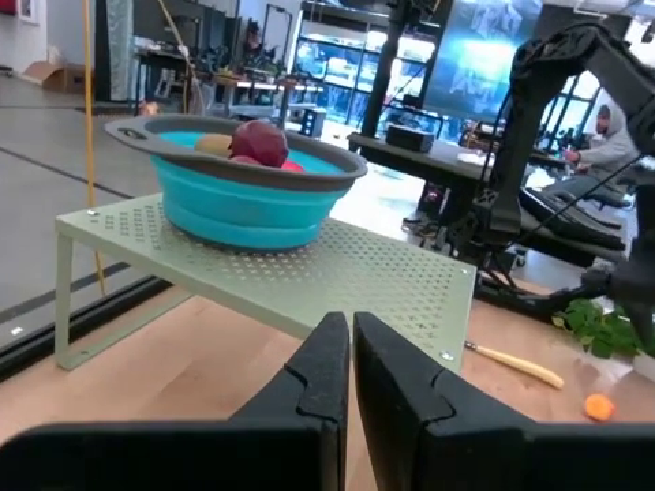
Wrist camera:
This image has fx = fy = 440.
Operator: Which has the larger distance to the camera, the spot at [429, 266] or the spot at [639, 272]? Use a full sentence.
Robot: Comparing the spot at [639, 272] and the spot at [429, 266], the more distant object is the spot at [639, 272].
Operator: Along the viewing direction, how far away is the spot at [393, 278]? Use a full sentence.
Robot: The range from the camera to the spot at [393, 278] is 14.7 inches.
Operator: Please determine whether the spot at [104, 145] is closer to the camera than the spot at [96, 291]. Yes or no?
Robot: No.
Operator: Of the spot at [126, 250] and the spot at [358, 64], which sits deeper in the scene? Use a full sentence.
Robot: Checking the spot at [126, 250] against the spot at [358, 64], the farther from the camera turns out to be the spot at [358, 64].
